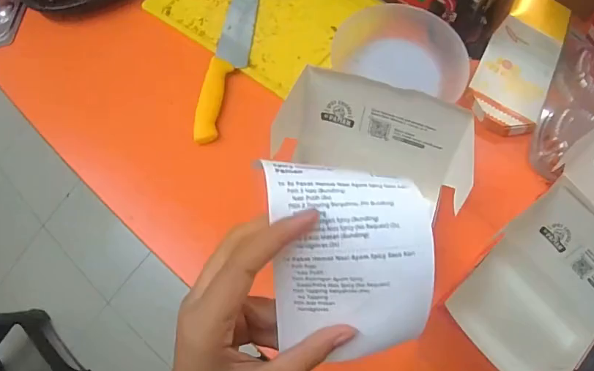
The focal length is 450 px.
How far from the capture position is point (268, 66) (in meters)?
0.633

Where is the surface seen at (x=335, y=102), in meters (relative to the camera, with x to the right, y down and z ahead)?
(0.042, -0.091, 0.485)

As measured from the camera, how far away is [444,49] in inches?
21.94

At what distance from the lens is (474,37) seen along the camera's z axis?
599 millimetres

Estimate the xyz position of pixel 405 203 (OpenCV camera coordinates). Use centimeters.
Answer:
(5.4, 0.9, 21.8)

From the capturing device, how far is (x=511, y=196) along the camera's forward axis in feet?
2.788

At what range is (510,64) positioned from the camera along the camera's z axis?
0.583 metres

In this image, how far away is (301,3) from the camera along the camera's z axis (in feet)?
2.192

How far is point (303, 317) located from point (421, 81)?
0.438 m

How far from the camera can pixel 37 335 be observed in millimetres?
1241

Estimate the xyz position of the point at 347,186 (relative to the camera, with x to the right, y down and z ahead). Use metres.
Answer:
(0.024, 0.000, 0.216)

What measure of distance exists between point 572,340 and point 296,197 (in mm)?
492

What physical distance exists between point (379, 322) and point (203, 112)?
0.455 metres

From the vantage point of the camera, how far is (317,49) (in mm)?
648

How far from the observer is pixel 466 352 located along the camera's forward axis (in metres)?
0.477
